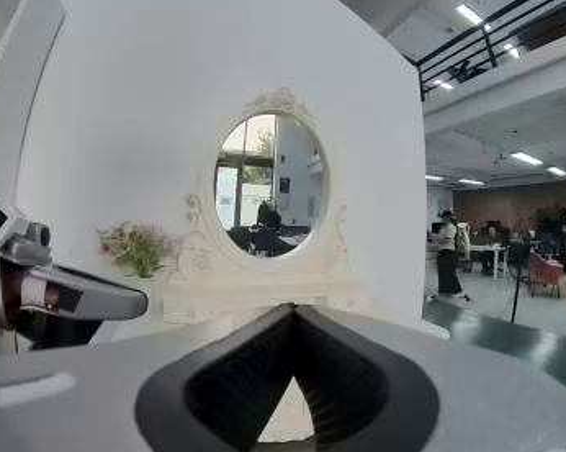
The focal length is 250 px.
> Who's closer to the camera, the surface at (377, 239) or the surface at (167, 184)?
The surface at (167, 184)
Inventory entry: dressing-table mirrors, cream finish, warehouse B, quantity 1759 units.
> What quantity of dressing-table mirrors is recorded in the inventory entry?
The inventory entry records a quantity of 1759 units.
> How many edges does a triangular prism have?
Nine edges
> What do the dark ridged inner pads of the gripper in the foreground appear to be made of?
Rubber or soft plastic
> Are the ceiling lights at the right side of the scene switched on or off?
The ceiling lights are switched on.
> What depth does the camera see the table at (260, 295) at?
80.3 cm
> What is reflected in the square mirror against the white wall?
The mirror is oval, not square; it reflects windows and dark furniture.
